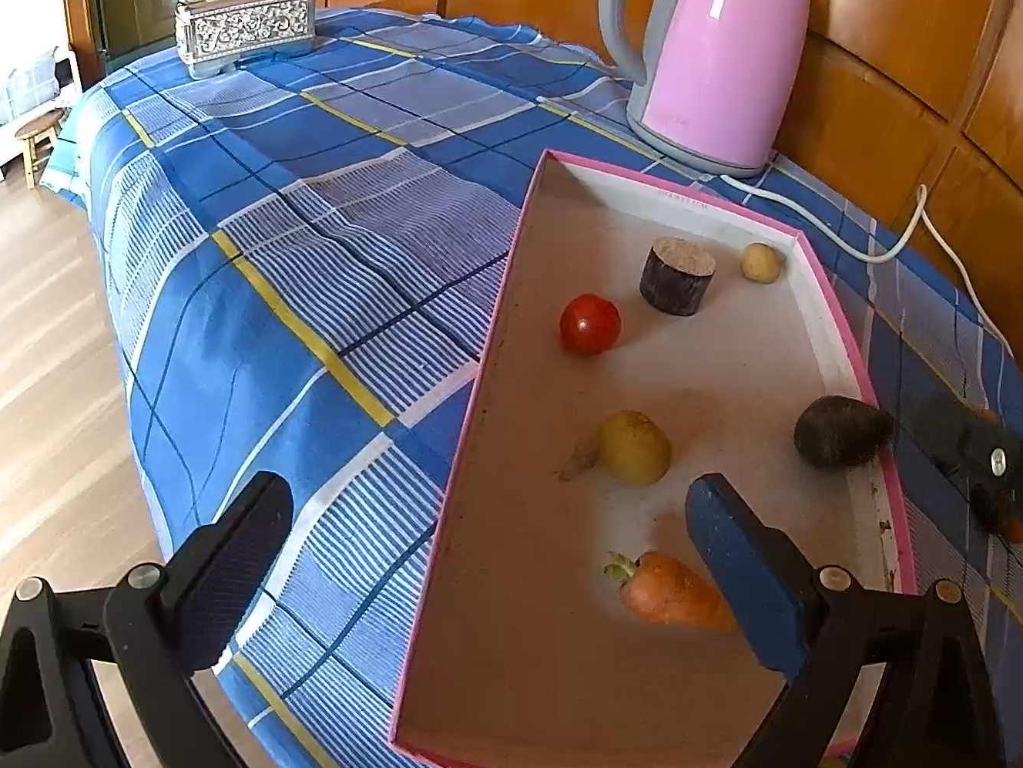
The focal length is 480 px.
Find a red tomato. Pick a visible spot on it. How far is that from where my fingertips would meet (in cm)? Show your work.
Where the fingertips would meet: at (486, 458), depth ≈ 13.1 cm
Red tomato: at (591, 318), depth ≈ 18.8 cm
Forward = object depth - fingertip depth = 18.8 - 13.1 = 5.7 cm
Right of the fingertips ≈ 4.2 cm
Down from the fingertips ≈ -4.2 cm
Distance = √(forward² + right² + down²) = √(5.7² + 4.2² + (-4.2)²) = 8.2 cm
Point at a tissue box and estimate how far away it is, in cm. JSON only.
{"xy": [223, 25], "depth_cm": 38.5}
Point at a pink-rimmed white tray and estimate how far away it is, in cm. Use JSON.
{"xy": [531, 680], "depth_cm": 11.2}
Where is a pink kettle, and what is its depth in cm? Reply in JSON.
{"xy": [712, 74], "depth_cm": 30.1}
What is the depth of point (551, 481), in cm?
15.9
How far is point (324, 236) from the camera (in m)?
0.24
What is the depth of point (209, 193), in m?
0.26
